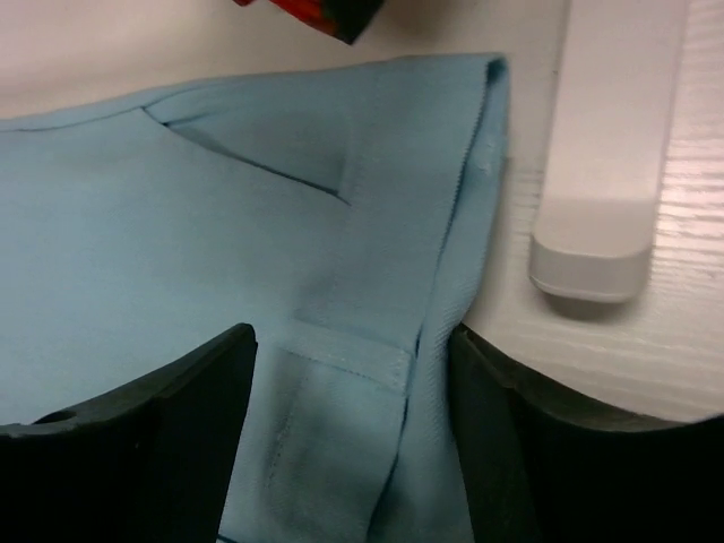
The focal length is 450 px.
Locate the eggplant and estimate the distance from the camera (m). Not in this picture
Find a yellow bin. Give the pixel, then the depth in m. Not visible
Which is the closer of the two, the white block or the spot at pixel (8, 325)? white block
